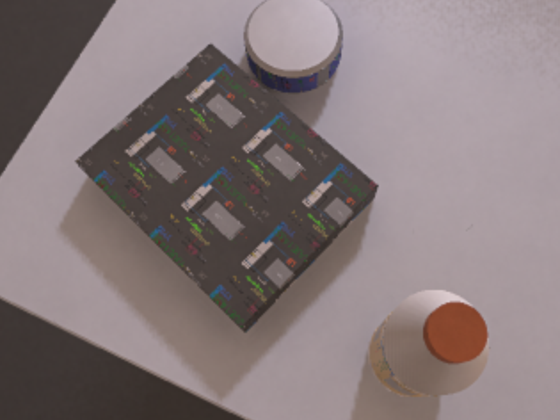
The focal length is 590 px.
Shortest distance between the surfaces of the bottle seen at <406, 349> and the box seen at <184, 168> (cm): 7 cm
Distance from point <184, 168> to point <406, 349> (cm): 23 cm
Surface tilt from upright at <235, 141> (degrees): 90°
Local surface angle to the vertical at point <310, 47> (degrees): 90°
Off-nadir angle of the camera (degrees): 18°
